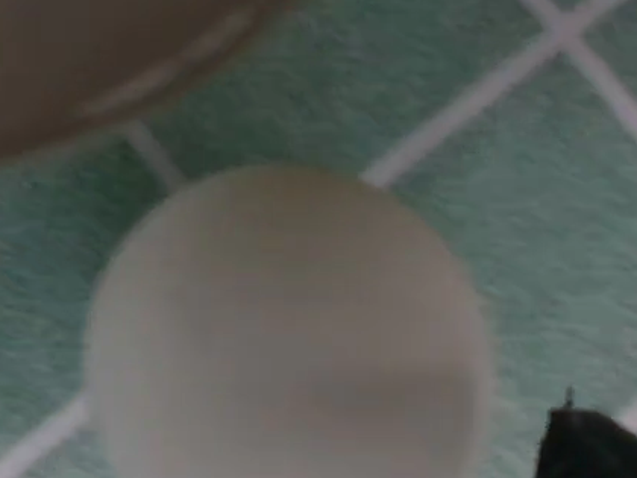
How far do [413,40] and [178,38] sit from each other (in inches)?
3.84

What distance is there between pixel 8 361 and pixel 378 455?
4.5 cm

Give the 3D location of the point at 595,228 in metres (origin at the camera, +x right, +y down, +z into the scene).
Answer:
(0.032, -0.001, 0.164)

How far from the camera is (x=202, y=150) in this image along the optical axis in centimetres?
15.6

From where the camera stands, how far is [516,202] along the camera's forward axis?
16.3 centimetres

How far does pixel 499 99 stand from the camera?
0.163 meters

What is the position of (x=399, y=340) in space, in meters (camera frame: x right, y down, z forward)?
(0.008, 0.010, 0.134)

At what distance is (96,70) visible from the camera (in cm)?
6.6

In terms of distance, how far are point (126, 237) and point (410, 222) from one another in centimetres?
3.4

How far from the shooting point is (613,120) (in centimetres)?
16.5

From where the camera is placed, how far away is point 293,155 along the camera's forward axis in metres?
0.158

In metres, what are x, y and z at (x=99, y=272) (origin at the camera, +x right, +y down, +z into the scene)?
(-0.025, 0.004, 0.154)

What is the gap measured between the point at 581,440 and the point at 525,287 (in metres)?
0.052

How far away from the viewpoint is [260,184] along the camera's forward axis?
13.6 cm

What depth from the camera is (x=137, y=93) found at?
6.6cm

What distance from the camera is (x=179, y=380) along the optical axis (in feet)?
0.431

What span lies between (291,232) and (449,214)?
1.31 inches
